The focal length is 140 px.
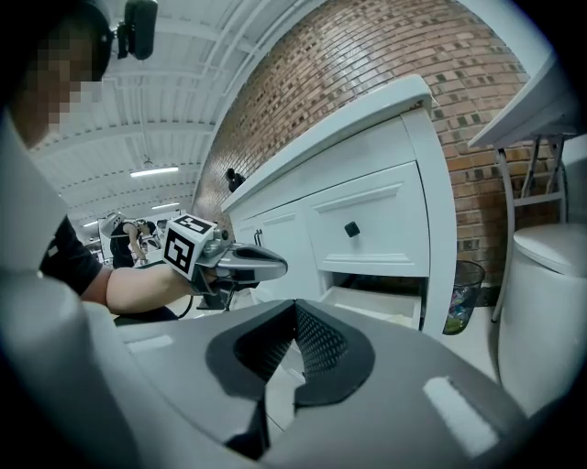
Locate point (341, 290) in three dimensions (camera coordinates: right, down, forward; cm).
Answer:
(14.5, 18.0, 39.8)

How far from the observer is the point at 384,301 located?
0.308 meters

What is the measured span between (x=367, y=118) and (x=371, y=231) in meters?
0.224

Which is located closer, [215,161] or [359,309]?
[359,309]

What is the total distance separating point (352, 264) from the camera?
31.8cm

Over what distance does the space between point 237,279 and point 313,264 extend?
0.269 metres

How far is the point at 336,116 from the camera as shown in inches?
8.98

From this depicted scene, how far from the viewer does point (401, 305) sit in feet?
0.899

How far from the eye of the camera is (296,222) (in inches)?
16.84

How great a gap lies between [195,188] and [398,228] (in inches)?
206.06

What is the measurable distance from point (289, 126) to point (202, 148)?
10.382 feet

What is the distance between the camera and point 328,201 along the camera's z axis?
1.083 ft

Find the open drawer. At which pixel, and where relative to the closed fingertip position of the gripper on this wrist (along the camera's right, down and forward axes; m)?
(380, 308), offset (0.240, 0.154, 0.210)

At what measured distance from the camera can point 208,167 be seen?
8.621 feet

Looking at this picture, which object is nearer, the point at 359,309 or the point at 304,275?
the point at 359,309

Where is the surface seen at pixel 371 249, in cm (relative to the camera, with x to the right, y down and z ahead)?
(16.8, 3.8, 28.2)

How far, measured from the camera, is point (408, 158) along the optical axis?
0.617 ft
